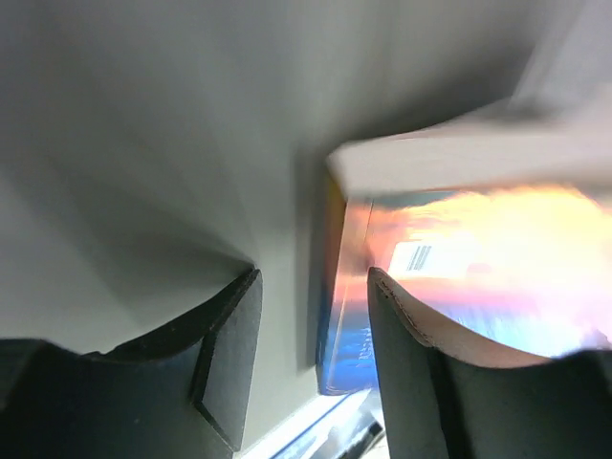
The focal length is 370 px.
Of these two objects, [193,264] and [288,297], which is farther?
[288,297]

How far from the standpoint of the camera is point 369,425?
0.781 m

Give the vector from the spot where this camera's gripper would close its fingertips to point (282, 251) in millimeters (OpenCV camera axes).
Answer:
(-13, -11, 4)

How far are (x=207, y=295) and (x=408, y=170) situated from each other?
0.281 ft

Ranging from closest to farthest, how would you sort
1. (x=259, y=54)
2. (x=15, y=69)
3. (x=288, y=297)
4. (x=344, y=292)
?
(x=15, y=69) → (x=259, y=54) → (x=344, y=292) → (x=288, y=297)

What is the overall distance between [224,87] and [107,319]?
0.256ft

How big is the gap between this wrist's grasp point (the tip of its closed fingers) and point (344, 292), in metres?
0.021

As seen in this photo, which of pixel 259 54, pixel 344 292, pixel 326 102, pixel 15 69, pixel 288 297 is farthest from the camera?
pixel 288 297

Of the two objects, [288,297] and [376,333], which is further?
[288,297]

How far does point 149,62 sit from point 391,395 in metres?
0.101

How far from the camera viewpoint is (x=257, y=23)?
0.085m

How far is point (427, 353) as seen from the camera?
0.231 ft

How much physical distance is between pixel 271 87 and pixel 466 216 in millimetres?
85

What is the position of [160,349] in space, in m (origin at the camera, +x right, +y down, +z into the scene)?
(-0.029, 0.023, 0.072)

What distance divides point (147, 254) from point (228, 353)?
38 millimetres

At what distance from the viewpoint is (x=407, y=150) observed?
12.9 centimetres

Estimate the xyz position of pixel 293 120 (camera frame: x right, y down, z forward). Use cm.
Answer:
(-0.5, -3.3, 11.1)

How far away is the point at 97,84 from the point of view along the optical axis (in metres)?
0.072

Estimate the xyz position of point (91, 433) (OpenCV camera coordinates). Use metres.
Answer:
(-0.026, 0.024, 0.044)

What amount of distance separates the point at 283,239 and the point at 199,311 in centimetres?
5.6

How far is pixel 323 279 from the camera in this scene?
0.198m

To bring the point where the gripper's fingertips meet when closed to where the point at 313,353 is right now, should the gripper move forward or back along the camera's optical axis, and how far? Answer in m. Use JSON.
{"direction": "forward", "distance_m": 0.118}

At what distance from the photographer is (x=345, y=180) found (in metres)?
0.125

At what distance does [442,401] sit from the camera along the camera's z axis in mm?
62

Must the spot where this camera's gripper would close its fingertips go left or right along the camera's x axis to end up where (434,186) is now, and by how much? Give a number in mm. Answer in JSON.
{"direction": "right", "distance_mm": 41}

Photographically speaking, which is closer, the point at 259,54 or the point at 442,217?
the point at 259,54

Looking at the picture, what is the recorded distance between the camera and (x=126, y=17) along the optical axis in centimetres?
6.8
